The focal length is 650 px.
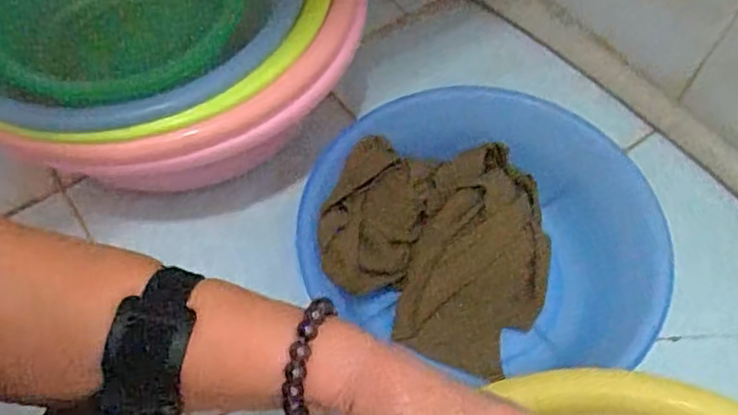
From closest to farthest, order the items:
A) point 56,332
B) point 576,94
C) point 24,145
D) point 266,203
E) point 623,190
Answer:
point 56,332
point 24,145
point 623,190
point 266,203
point 576,94

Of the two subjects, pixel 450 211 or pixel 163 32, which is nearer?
pixel 450 211

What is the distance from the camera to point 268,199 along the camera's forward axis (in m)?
0.675

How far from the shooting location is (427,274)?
23.10 inches

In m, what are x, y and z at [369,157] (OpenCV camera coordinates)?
(0.001, -0.046, 0.592)

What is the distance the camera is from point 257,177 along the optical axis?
690 mm

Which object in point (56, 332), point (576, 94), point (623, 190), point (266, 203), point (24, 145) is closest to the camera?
point (56, 332)

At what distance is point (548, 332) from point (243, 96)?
345mm

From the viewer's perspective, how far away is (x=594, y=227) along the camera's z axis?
0.610 metres

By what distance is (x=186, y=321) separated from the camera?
11.83 inches

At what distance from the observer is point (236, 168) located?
0.657 m

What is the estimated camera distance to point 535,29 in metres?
0.840

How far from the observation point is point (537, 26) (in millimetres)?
838

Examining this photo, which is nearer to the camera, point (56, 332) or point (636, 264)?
point (56, 332)

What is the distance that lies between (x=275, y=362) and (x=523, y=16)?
2.204 feet

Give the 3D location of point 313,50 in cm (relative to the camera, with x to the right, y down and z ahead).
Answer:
(-4.8, -13.7, 57.1)

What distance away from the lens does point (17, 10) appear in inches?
30.23

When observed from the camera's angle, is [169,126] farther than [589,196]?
No

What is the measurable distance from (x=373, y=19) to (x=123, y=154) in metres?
0.390

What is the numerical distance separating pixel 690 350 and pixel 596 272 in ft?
0.385

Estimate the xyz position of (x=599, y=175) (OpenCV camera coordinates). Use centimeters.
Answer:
(21.8, -3.0, 61.7)

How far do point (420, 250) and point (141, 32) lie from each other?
0.522 meters

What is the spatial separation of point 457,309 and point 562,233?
0.131 m
